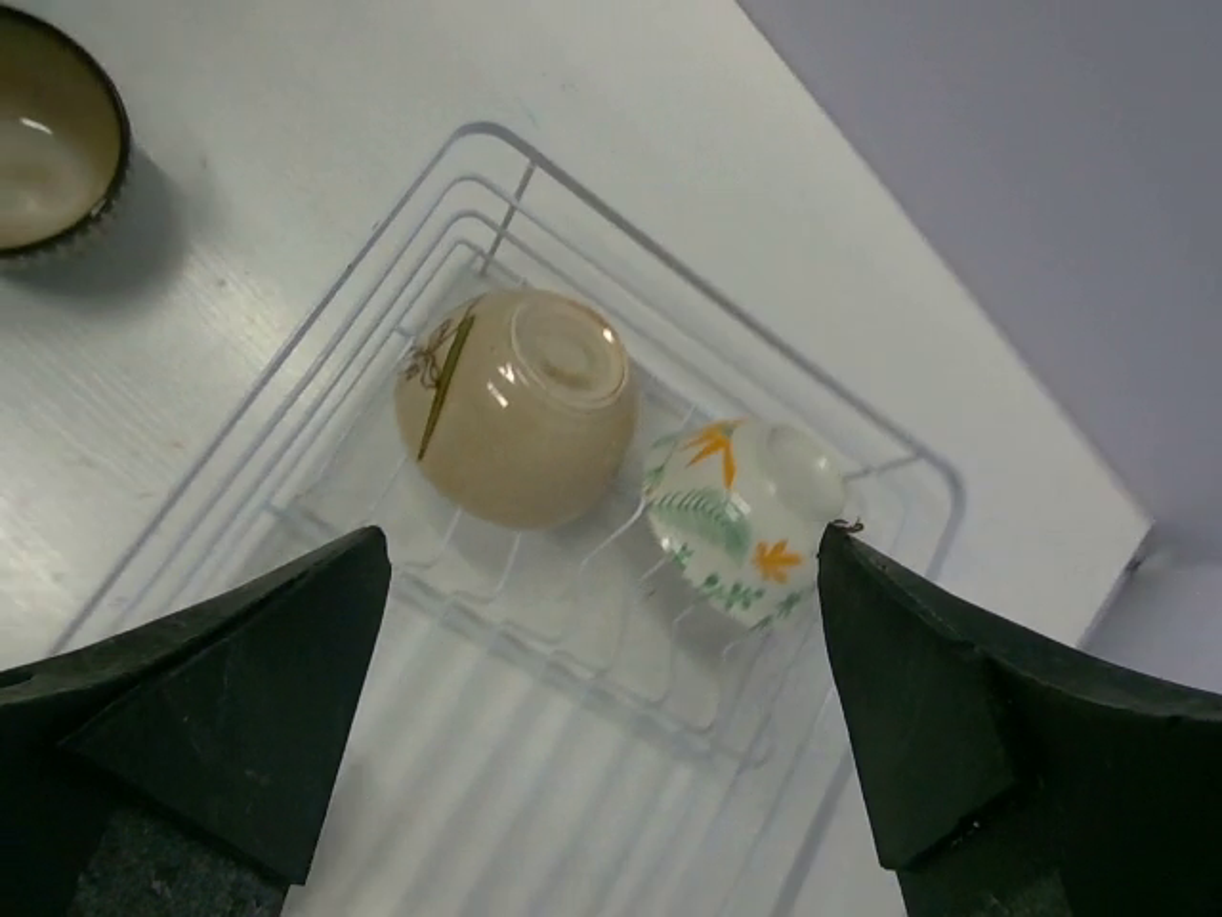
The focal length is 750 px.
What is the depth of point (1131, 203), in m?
0.41
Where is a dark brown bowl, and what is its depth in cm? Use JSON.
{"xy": [65, 132], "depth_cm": 35.7}
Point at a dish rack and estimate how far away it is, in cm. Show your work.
Pixel: (579, 744)
Edge pixels: (243, 402), (818, 841)
Size in the image = √((818 − 243)² + (841 − 402)²) = 723 px
Actual size ≈ 41.8 cm
Depth = focal length × actual size ÷ size in the image = 750 × 41.8 ÷ 723 = 43.4 cm
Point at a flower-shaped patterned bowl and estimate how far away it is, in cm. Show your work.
Pixel: (745, 495)
Edge pixels: (703, 597), (767, 423)
Size in the image = √((767 − 703)² + (597 − 423)²) = 185 px
Actual size ≈ 9.5 cm
Depth = focal length × actual size ÷ size in the image = 750 × 9.5 ÷ 185 = 38.5 cm
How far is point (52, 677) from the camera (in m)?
0.08
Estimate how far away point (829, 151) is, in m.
0.52
